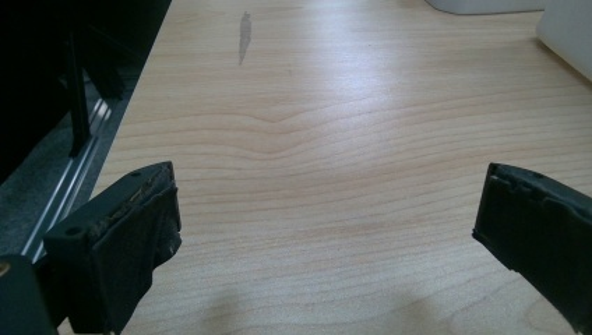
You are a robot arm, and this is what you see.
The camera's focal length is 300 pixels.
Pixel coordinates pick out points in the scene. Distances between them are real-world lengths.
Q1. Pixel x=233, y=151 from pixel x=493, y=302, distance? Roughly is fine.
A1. 13cm

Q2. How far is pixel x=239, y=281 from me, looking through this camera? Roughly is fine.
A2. 11cm

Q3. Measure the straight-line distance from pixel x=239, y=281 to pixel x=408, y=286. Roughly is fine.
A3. 6cm

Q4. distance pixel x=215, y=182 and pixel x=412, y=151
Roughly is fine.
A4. 10cm

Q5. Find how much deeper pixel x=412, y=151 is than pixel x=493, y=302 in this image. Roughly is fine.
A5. 5cm

